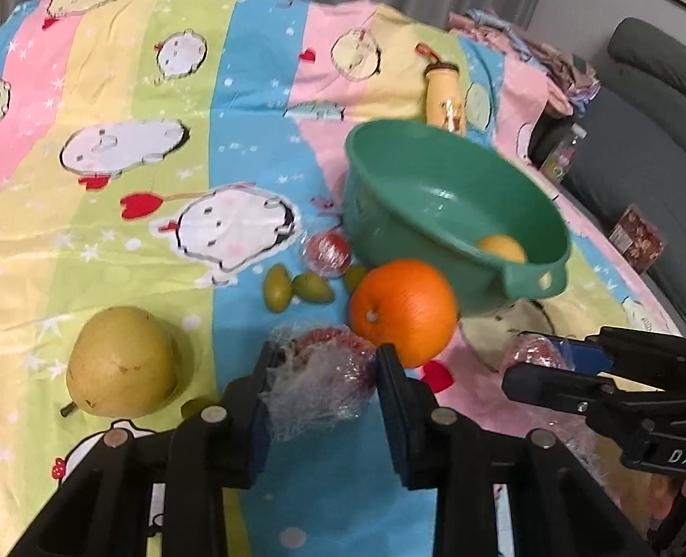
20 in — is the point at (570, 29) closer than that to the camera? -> No.
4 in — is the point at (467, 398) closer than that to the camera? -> No.
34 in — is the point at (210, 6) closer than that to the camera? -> Yes.
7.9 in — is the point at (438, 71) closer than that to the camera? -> No.
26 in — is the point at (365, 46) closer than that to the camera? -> Yes.
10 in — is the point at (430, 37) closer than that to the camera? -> No.
